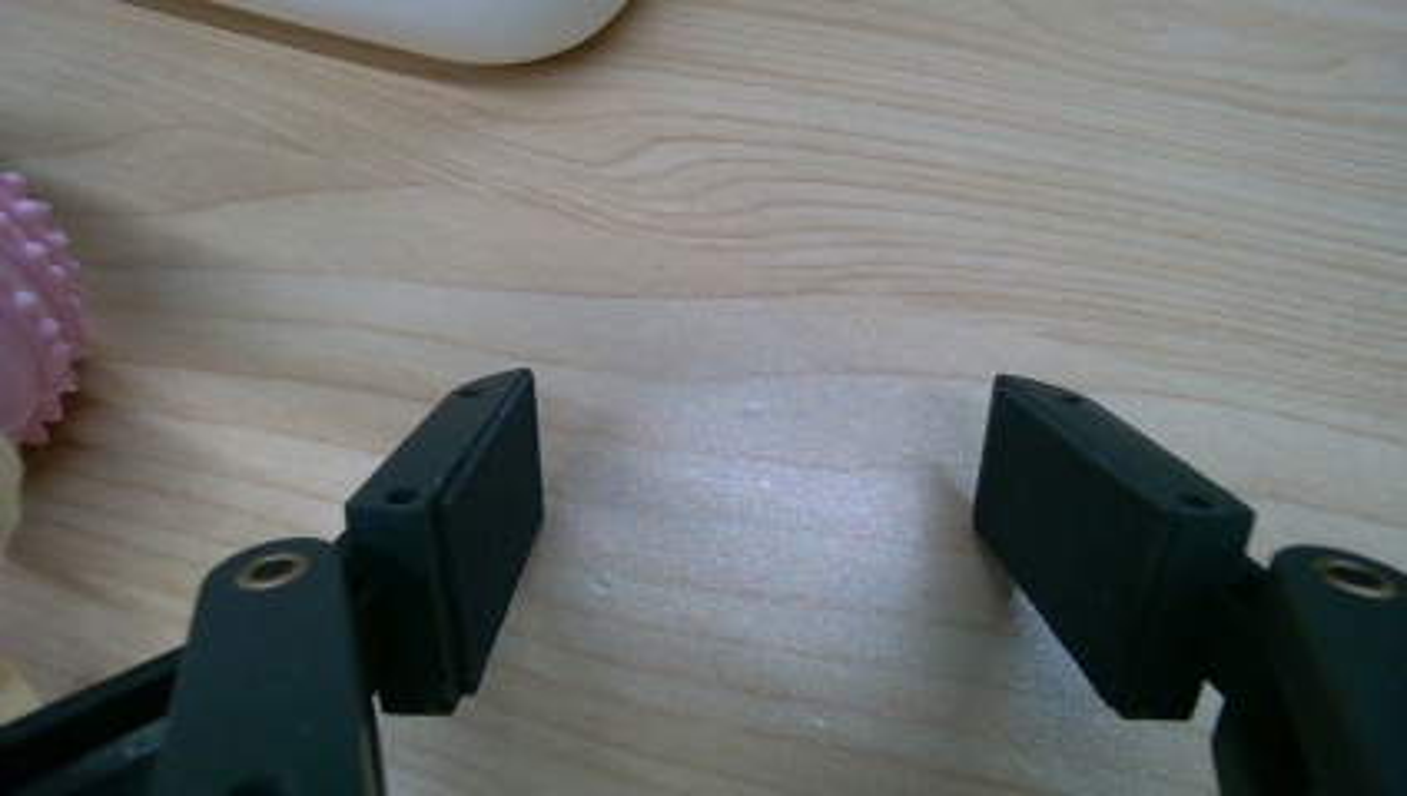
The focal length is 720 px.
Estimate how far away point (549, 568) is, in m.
0.101
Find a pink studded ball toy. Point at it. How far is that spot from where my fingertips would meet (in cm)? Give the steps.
Where the fingertips would meet: at (759, 439), depth ≈ 11.2 cm
Pink studded ball toy: at (41, 296), depth ≈ 9.5 cm
Ahead = object depth − fingertip depth = 9.5 − 11.2 = -1.7 cm
Right of the fingertips ≈ -9.7 cm
Down from the fingertips ≈ -2.0 cm
Straight-line distance = √(ahead² + right² + down²) = √((-1.7)² + (-9.7)² + (-2.0)²) = 10.0 cm
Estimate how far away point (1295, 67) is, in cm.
15.5
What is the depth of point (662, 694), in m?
0.093
